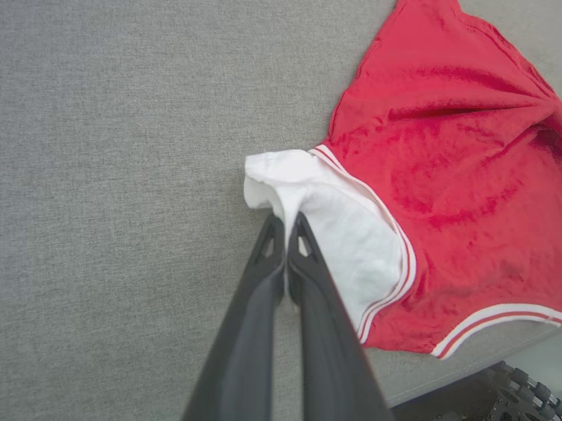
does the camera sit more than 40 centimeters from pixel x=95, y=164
no
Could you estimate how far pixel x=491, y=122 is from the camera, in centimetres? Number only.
25.1
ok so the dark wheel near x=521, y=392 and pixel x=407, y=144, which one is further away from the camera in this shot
dark wheel near x=521, y=392
